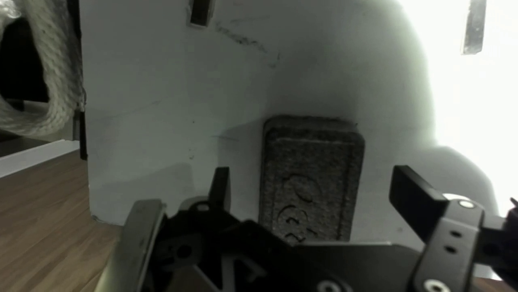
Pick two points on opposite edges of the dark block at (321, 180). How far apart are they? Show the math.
Physical span: about 5.2 cm
Endpoints: (260, 177), (358, 183)
Apparent span = sqrt((358 - 260)^2 + (183 - 177)^2) = 98 px
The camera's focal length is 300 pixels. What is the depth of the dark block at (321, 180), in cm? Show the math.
Depth = focal length * physical span / apparent span = 300 * 5.2 / 98 = 15.9 cm
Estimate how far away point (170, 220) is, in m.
0.11
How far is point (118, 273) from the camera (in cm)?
8.0
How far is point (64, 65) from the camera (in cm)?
19.0
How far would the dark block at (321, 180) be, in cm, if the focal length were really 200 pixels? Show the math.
Depth = focal length * physical span / apparent span = 200 * 5.2 / 98 = 10.6 cm
